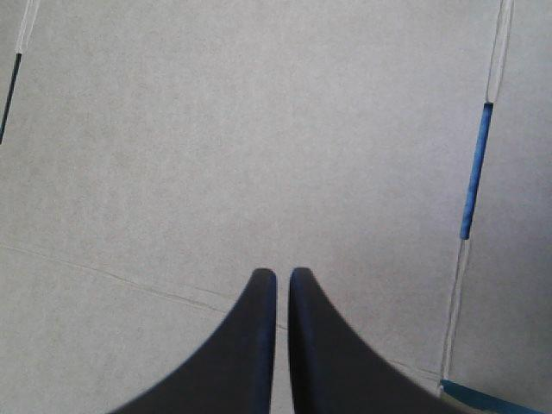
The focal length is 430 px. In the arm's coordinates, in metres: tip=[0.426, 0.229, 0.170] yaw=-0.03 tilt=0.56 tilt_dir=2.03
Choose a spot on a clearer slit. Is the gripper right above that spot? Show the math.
Clearer slit: pixel (475, 172)
Going straight down, the gripper lands at: (327, 276)
Error right in the image ≈ 0.067 m
Error up in the image ≈ 0.049 m
Image right, in the arm's axes = (cos(yaw), sin(yaw)) = (cos(-0.03), sin(-0.03)) = (1.000, -0.030)
Image up, in the arm's axes = (-sin(yaw), cos(yaw)) = (0.030, 1.000)
Move = error right × image right + error up × image up = 0.067 × (1.000, -0.030) + 0.049 × (0.030, 1.000) = (0.068, 0.047) m
New position = tip + move = (0.426, 0.229) + (0.068, 0.047) = (0.494, 0.276) m
Distance to move = √(0.068² + 0.047²) = 0.083 m
Lined up (within 0.02 m)? 0.083 ≥ 0.02, so no
